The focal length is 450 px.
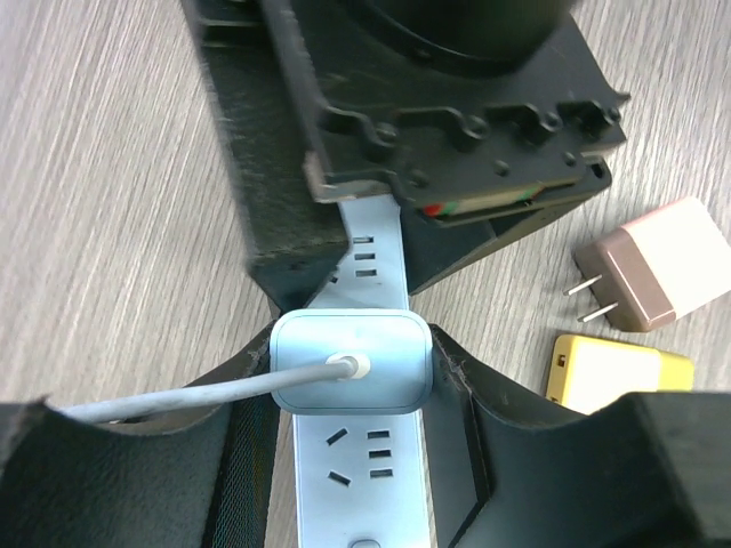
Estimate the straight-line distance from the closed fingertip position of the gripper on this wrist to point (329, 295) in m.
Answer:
0.019

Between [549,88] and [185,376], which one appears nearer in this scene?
[549,88]

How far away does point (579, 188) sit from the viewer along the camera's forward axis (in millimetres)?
113

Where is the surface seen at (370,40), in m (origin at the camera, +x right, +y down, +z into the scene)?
(0.001, -0.044, 0.083)

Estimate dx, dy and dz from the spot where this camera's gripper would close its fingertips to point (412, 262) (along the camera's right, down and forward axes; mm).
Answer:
(21, -24, 22)

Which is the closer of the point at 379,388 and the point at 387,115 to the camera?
the point at 387,115

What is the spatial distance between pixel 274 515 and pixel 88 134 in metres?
0.210

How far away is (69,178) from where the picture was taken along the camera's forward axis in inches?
8.97

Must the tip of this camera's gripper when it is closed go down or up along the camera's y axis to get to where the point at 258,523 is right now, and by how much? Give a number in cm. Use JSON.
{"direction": "down", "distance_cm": 4.0}

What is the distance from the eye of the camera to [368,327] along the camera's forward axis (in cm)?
11.7

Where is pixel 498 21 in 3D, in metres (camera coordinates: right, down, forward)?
(0.023, -0.045, 0.078)

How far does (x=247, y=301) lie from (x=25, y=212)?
0.128 metres

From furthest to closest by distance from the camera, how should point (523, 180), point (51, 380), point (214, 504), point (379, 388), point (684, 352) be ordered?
point (51, 380) > point (684, 352) > point (379, 388) > point (523, 180) > point (214, 504)

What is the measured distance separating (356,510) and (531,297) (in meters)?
0.115

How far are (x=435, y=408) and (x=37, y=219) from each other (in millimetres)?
226

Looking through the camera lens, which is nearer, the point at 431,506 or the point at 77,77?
the point at 431,506

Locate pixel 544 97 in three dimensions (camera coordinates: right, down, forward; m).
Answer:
(0.038, -0.038, 0.096)

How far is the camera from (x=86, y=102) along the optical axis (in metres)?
0.232

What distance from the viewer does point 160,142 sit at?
0.225m

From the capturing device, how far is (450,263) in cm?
15.0

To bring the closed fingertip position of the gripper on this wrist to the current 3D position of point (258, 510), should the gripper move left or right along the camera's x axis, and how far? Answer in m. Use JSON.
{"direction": "left", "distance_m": 0.022}

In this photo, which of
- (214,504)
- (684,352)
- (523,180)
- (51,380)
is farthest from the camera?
(51,380)

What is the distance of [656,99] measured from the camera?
20.5 centimetres

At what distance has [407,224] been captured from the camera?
170 millimetres

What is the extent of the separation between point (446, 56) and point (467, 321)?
0.446ft

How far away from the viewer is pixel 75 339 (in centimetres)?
21.8

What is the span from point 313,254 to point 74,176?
7.82 inches
